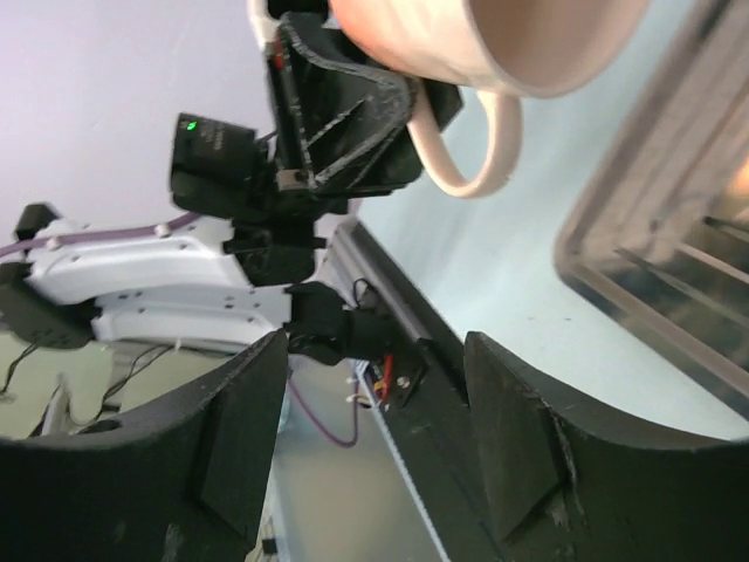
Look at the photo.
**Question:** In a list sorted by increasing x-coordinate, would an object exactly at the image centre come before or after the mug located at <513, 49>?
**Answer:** before

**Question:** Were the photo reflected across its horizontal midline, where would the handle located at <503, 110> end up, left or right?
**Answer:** right

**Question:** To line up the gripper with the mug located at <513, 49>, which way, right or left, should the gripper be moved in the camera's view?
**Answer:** right

